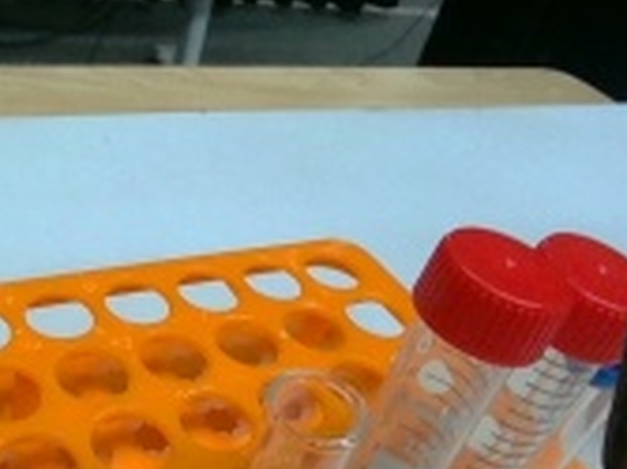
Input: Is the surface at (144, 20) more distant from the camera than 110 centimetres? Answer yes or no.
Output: Yes
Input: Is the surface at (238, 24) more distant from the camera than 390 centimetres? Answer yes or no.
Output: No
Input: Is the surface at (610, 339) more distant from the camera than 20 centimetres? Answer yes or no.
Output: No
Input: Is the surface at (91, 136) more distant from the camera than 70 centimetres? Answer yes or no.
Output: No
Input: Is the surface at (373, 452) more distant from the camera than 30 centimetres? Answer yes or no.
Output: No
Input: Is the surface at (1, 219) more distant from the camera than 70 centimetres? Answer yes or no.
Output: No
